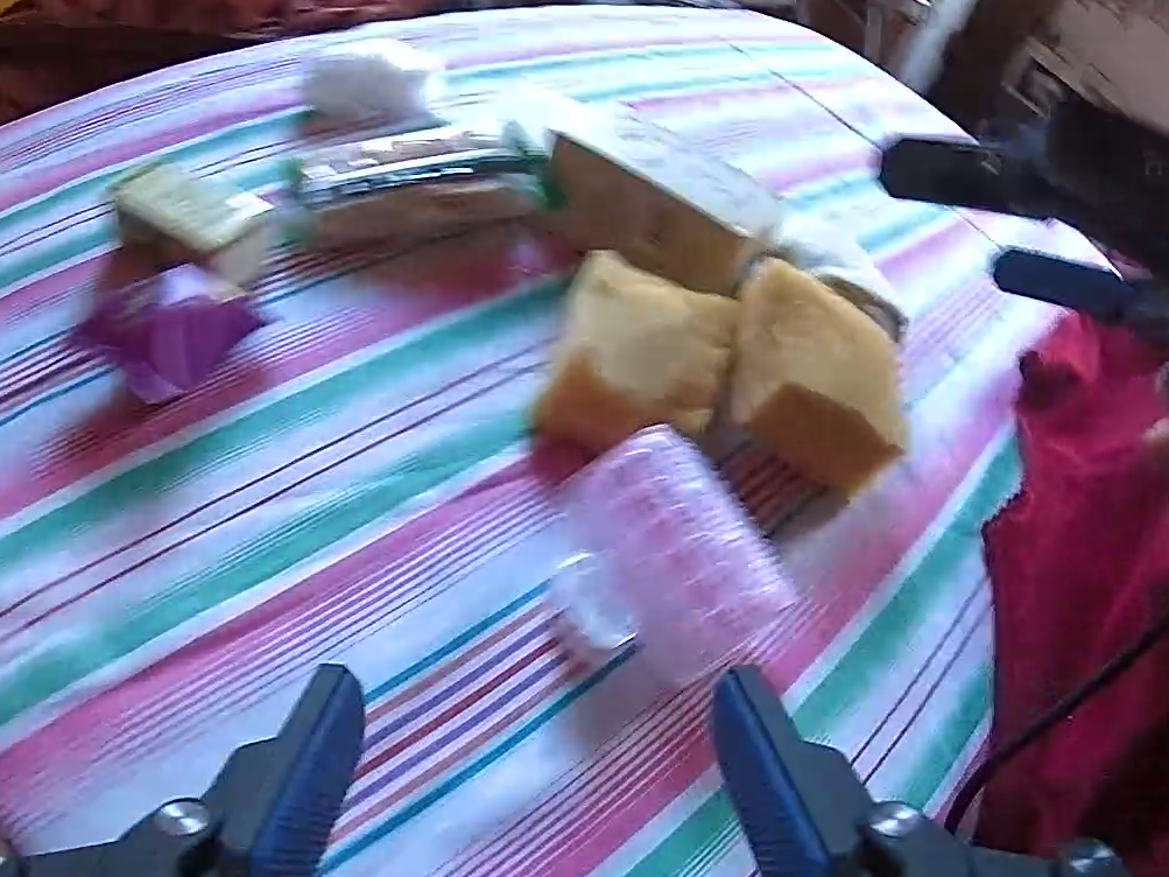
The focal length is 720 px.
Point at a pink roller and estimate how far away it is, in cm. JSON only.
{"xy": [670, 559], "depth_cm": 18.7}
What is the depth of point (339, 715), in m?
0.106
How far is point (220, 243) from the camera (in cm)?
22.6
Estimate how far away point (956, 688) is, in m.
0.215
